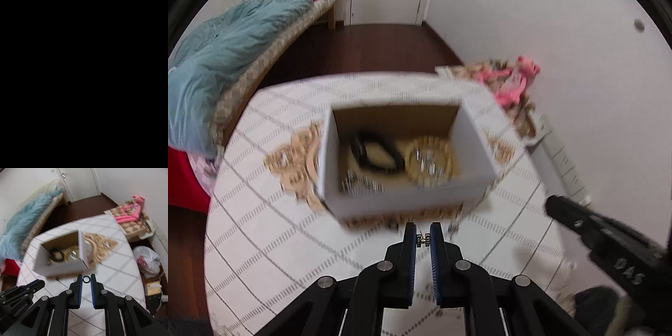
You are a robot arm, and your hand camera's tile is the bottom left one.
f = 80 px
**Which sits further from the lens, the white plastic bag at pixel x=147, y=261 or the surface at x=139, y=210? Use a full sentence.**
Between the white plastic bag at pixel x=147, y=261 and the surface at x=139, y=210, the one that lies farther from the camera is the surface at x=139, y=210.

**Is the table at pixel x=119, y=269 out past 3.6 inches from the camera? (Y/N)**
Y

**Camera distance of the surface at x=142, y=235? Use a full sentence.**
The camera sees the surface at x=142, y=235 at a depth of 21.1 inches.

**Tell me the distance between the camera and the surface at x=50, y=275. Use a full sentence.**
The photo places the surface at x=50, y=275 at a depth of 10.3 inches.

